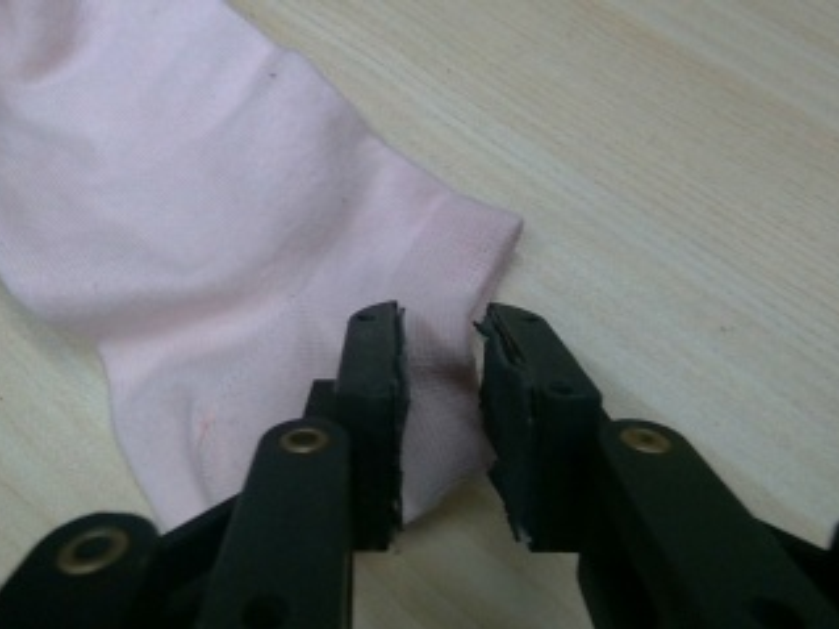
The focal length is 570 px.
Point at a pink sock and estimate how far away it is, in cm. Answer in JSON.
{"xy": [195, 211], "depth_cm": 10.7}
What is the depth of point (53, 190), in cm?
11.3
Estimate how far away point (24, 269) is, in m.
0.122
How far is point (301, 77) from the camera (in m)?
0.132
